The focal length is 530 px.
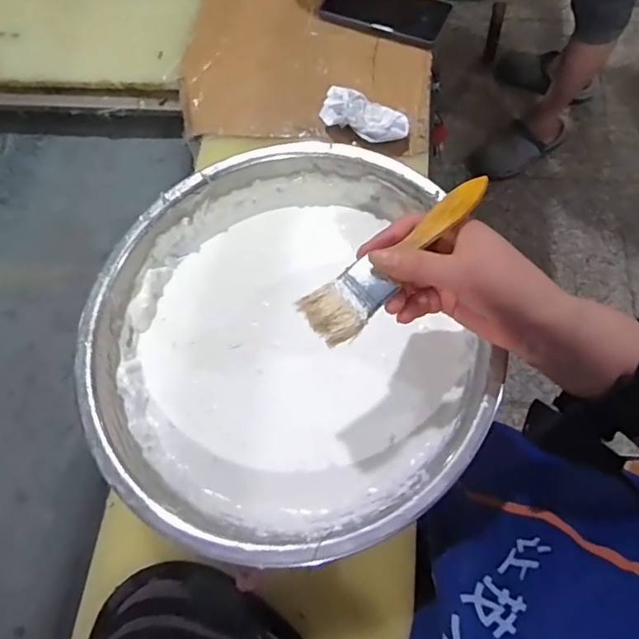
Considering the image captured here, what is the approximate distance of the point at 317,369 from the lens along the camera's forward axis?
0.471m

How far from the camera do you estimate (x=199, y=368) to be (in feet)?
1.568

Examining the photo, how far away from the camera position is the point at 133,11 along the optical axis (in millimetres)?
701

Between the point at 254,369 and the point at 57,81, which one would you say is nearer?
the point at 254,369

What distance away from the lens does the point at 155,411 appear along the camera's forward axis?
475 mm

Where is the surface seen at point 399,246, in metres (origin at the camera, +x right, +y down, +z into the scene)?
(0.054, -0.050, 0.343)

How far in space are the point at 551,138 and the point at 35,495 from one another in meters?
1.414

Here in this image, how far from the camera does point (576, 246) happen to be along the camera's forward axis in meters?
1.310

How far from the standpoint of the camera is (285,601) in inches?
17.87

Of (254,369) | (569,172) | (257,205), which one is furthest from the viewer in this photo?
(569,172)

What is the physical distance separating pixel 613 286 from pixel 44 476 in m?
1.233

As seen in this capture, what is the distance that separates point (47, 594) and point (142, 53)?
2.028ft

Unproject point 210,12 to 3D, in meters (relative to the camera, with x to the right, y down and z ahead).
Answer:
(-0.148, -0.419, 0.689)

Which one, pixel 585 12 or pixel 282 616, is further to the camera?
pixel 585 12

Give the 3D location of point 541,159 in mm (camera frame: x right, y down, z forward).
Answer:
(637, -459, 1410)

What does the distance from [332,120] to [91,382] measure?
1.183 feet

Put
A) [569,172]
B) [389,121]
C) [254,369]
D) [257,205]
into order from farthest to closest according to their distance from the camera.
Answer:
[569,172] > [389,121] > [257,205] > [254,369]

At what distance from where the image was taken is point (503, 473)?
1.667ft

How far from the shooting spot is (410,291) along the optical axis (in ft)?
1.222

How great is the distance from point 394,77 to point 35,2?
519mm

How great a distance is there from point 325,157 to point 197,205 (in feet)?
0.419

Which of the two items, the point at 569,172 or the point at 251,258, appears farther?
the point at 569,172

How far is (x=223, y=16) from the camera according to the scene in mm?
681
